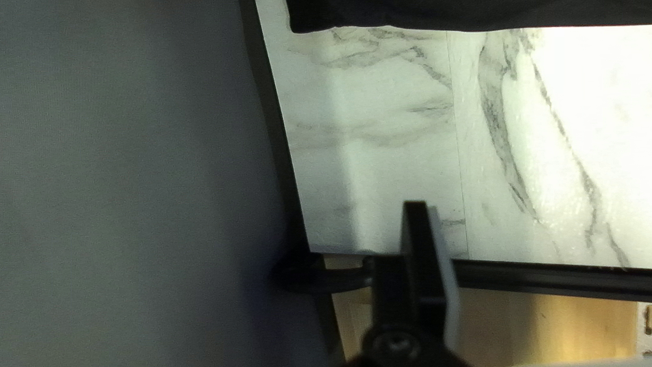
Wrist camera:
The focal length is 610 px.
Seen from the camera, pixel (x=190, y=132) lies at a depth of 48 cm.
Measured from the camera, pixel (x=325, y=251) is 59 cm away.
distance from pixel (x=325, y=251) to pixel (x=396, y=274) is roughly 47 cm
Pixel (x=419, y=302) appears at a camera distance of 11 cm.
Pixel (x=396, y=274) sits 13 cm from the camera.
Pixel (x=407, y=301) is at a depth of 11 cm.
